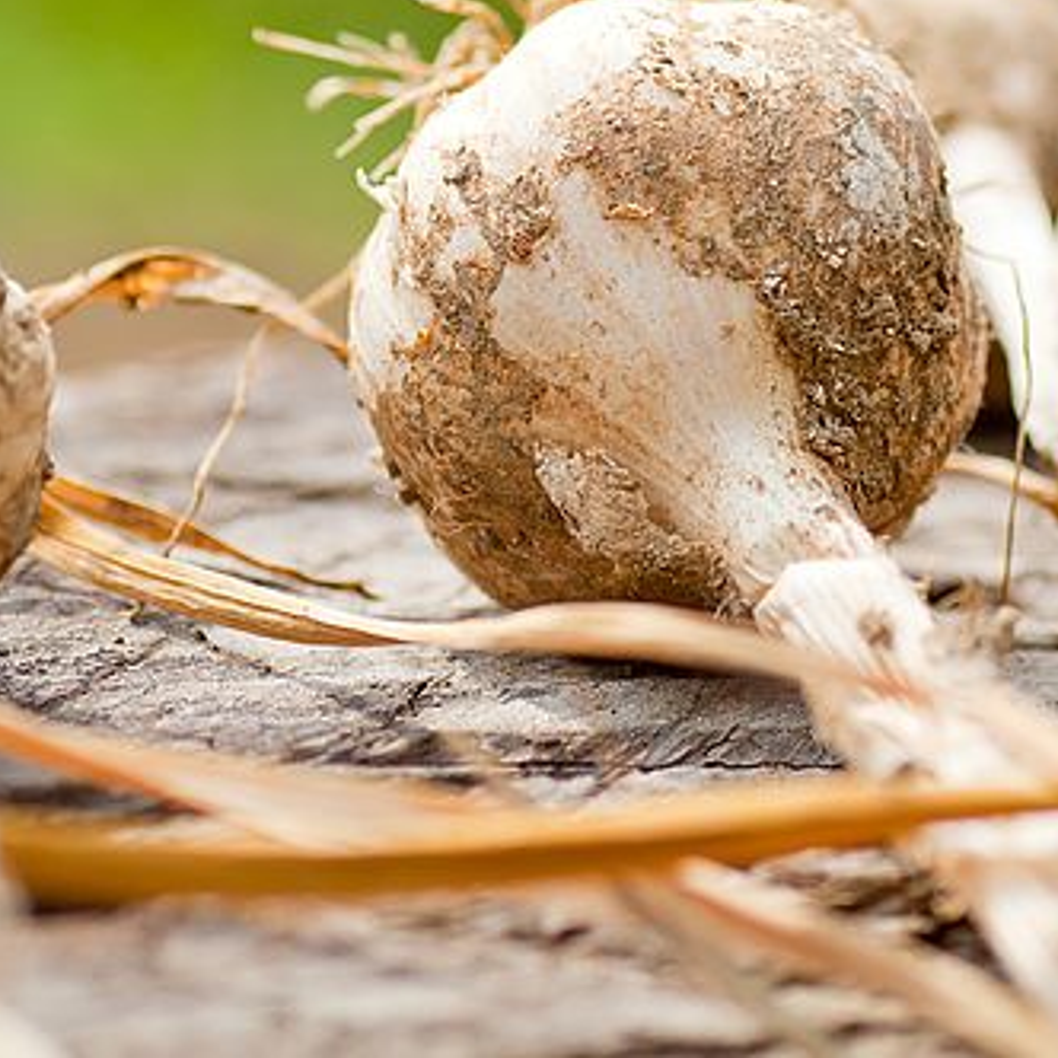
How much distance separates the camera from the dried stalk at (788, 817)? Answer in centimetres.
about 30.9 cm

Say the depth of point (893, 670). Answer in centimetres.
about 34.7 cm

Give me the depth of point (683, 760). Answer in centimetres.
about 36.6 cm

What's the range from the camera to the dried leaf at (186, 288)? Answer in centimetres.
about 41.1 cm

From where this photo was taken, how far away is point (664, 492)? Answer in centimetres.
about 36.9 cm

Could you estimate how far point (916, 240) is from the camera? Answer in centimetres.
about 37.9 cm

